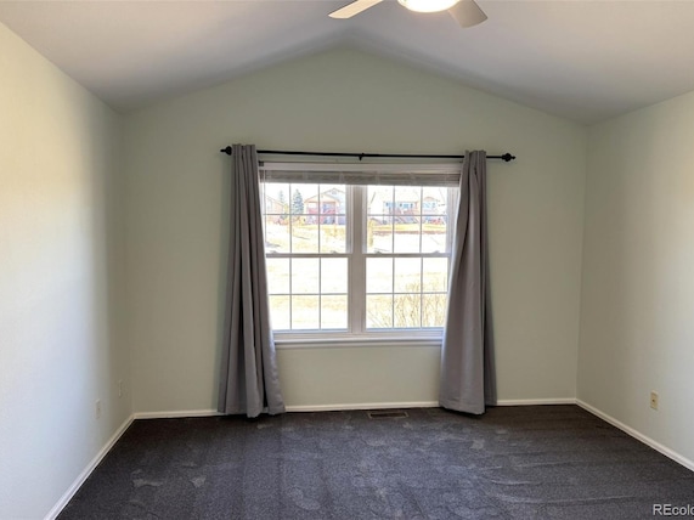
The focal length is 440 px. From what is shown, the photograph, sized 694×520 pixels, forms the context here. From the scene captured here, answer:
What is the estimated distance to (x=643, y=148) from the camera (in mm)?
3022

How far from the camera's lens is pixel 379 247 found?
359 cm

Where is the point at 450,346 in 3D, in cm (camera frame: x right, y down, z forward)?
(82, 69, 349)

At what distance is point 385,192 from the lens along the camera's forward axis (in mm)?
3552

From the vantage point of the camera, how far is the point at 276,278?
351 cm

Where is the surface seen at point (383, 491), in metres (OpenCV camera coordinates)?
(0.20, 1.28, 2.42)

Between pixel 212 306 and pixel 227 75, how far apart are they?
67.2 inches

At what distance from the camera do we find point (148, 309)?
130 inches

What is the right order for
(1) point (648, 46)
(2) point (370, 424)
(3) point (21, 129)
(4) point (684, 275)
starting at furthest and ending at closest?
(2) point (370, 424), (4) point (684, 275), (1) point (648, 46), (3) point (21, 129)

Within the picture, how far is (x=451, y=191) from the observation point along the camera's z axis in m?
3.61

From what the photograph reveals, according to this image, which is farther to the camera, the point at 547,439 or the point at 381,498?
the point at 547,439

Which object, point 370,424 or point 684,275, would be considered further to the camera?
point 370,424

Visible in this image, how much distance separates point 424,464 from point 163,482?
154 centimetres

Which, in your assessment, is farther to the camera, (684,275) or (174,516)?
(684,275)

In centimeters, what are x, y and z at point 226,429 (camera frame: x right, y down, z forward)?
(-87, 122, 314)

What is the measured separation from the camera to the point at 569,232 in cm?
363

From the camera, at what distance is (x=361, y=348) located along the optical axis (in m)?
3.54

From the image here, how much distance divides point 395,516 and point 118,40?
2728 mm

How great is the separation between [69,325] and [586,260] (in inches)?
145

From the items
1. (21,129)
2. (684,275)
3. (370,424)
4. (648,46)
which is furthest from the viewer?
(370,424)

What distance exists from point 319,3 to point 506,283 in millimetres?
2484

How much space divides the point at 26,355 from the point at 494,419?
9.96ft

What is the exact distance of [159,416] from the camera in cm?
335
